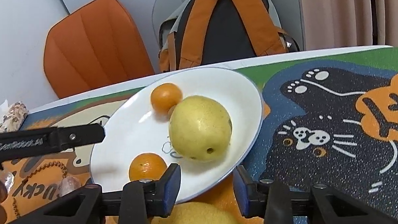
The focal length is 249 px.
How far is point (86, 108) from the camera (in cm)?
48.1
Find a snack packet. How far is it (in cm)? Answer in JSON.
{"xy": [12, 115], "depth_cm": 55.0}
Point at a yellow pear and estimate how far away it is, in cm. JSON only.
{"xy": [200, 133], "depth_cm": 22.0}
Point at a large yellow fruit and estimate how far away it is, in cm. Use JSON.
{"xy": [199, 220], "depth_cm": 15.2}
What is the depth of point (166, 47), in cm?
71.1
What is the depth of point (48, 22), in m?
0.974
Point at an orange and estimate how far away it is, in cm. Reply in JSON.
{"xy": [147, 166], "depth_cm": 22.3}
